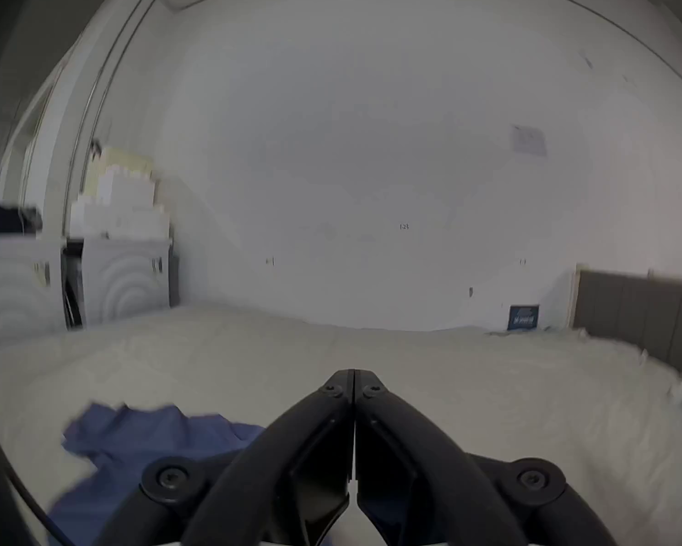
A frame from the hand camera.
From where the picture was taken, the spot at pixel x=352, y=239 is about 1186 millimetres away.
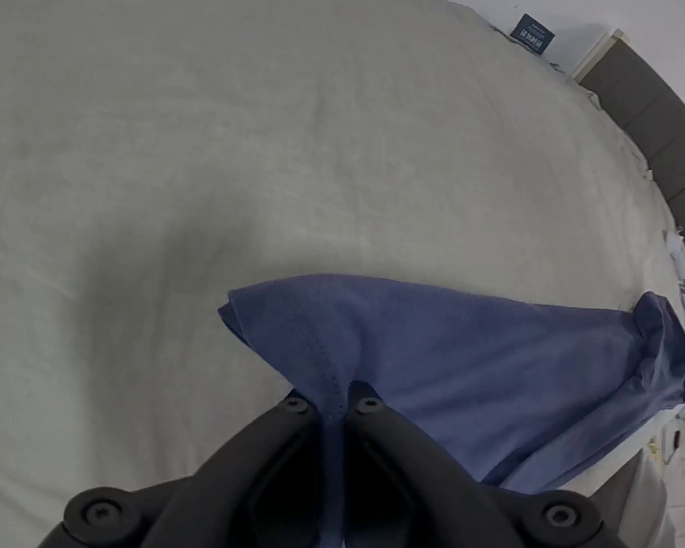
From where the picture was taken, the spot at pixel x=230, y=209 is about 191 millimetres away.
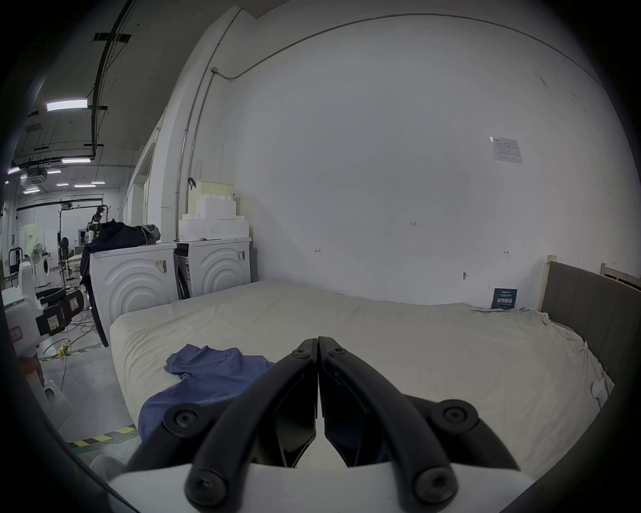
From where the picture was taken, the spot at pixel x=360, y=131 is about 1091 millimetres away.
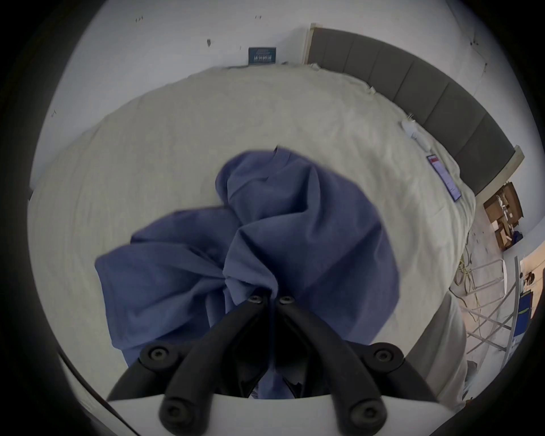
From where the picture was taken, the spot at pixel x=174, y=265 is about 140 millimetres away.
